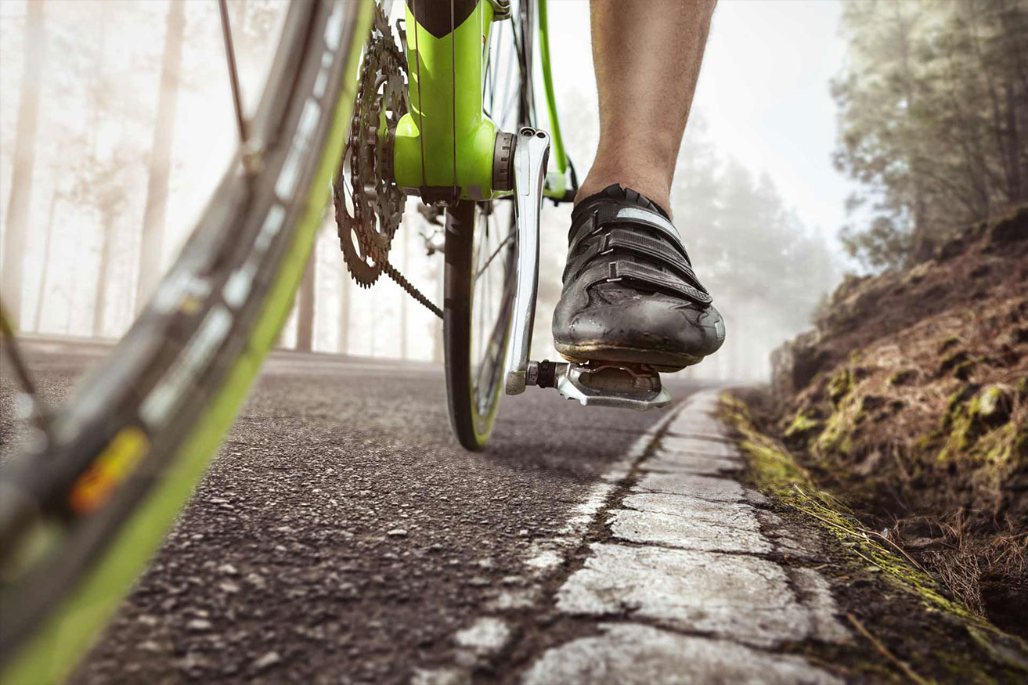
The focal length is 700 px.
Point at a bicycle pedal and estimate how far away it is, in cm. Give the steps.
Position in the image: (601, 383)
Endpoints: (526, 373), (669, 393)
Span in pixels = sqrt((669 - 526)^2 + (393 - 373)^2) = 144 px
Physical span ≈ 10.0 cm
Distance from the camera = focal length * physical span / span in pixels = 700 * 10.0 / 144 = 48.6 cm
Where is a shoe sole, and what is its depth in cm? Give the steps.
Position in the image: (628, 356)
Endpoints: (553, 346), (702, 360)
Span in pixels = sqrt((702 - 553)^2 + (360 - 346)^2) = 150 px
Physical span ≈ 10.1 cm
Distance from the camera = focal length * physical span / span in pixels = 700 * 10.1 / 150 = 47.1 cm
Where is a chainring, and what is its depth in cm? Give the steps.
Position in the image: (371, 160)
Endpoints: (361, 285), (380, 7)
Span in pixels = sqrt((380 - 361)^2 + (285 - 7)^2) = 279 px
Physical span ≈ 19.2 cm
Distance from the camera = focal length * physical span / span in pixels = 700 * 19.2 / 279 = 48.2 cm
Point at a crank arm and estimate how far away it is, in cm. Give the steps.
Position in the image: (526, 250)
Endpoints: (516, 394), (532, 128)
Span in pixels = sqrt((532 - 516)^2 + (394 - 128)^2) = 266 px
Physical span ≈ 20.1 cm
Distance from the camera = focal length * physical span / span in pixels = 700 * 20.1 / 266 = 52.9 cm
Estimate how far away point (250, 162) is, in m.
0.263
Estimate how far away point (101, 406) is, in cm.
21.4
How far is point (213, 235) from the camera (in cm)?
25.1
